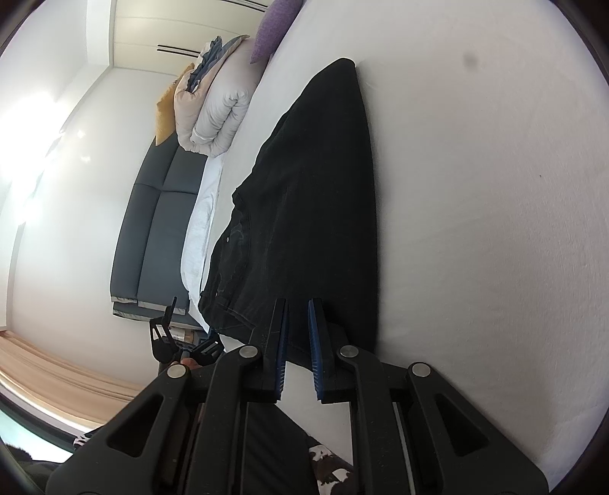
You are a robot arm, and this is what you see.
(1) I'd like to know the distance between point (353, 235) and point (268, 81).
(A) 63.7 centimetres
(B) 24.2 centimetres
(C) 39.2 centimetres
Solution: (A)
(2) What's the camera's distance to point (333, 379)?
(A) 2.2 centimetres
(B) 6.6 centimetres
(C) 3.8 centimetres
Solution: (B)
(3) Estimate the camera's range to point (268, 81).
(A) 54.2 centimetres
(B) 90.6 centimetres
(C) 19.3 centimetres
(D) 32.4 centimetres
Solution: (A)
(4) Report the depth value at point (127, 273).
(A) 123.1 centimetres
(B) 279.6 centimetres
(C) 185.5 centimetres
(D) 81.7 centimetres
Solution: (A)
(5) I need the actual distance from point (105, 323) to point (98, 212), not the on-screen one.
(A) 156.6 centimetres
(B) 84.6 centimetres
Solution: (B)
